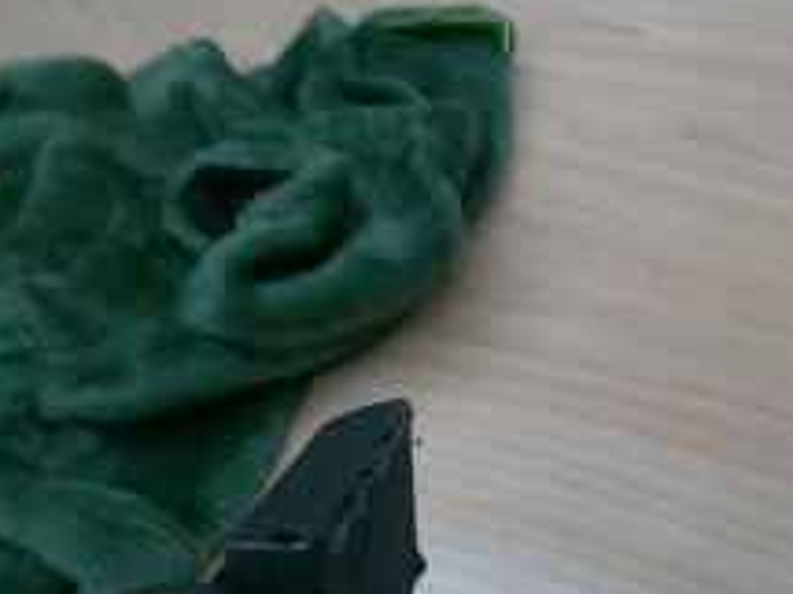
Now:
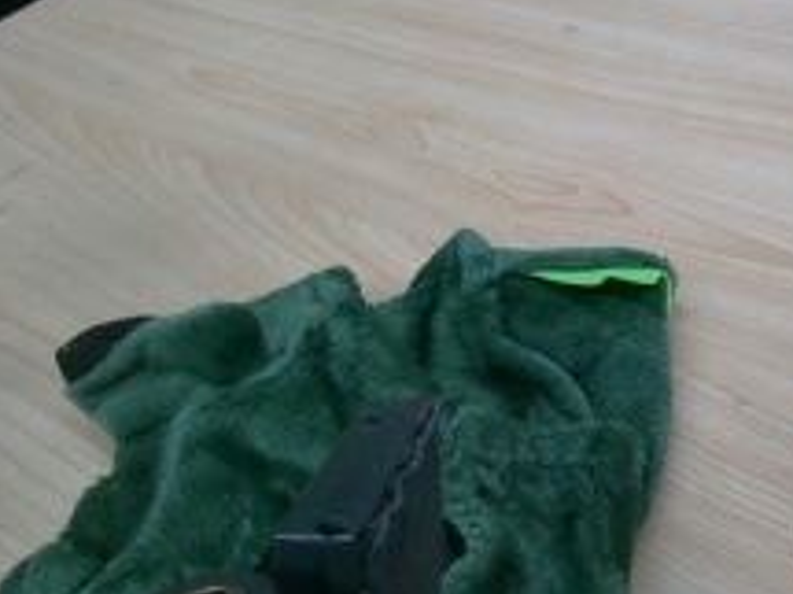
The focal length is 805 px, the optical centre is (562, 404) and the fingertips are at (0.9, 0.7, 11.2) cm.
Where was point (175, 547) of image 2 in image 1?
[46, 227]
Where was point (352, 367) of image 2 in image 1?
[218, 111]
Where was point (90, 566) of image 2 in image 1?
out of view
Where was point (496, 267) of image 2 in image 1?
[349, 28]
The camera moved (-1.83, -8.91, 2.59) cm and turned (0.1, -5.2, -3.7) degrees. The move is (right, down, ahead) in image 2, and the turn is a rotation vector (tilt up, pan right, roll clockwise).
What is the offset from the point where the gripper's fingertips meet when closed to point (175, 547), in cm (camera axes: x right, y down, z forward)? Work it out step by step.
In image 1: (46, 227)
Lens distortion: small
Corrected for the turn = (46, 227) rotated by (-0.1, 5.2, 3.7) degrees = (155, 208)
Parallax in y = 208 − 547 = -339 px
Pixels from centre = 208 − 404 = -196 px
Depth = (focal length × move down − pixels from centre × move ahead) / parallax = (805 × (-8.91) − (-196) × 2.59) / (-339) = (-7172.55 − (-507.64)) / (-339) = -6664.91 / (-339) = 19.7 cm
Right of the camera = (x − centre x) × depth / focal length = (175 − 562) × 19.7 / 805 = -9.5 cm
Down from the camera = (y − centre y) × depth / focal length = (547 − 404) × 19.7 / 805 = 3.5 cm
Offset = (right, down, depth) − fingertips = (-9.5, 3.5, 19.7) − (0.9, 0.7, 11.2) = (-10.4, 2.8, 8.5) cm
Between the fingers? no
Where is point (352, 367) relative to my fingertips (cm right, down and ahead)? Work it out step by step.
In image 1: (218, 111)
Lens distortion: small
Corrected for the turn = (218, 111) rotated by (-0.1, 5.2, 3.7) degrees = (320, 103)
Parallax in y = 103 − 367 = -264 px
Pixels from centre = 103 − 404 = -301 px
Depth = (focal length × move down − pixels from centre × move ahead) / parallax = (805 × (-8.91) − (-301) × 2.59) / (-264) = (-7172.55 − (-779.59)) / (-264) = -6392.96 / (-264) = 24.2 cm
Right of the camera = (x − centre x) × depth / focal length = (352 − 562) × 24.2 / 805 = -6.3 cm
Down from the camera = (y − centre y) × depth / focal length = (367 − 404) × 24.2 / 805 = -1.1 cm
Offset = (right, down, depth) − fingertips = (-6.3, -1.1, 24.2) − (0.9, 0.7, 11.2) = (-7.2, -1.8, 13.0) cm
Between the fingers? no
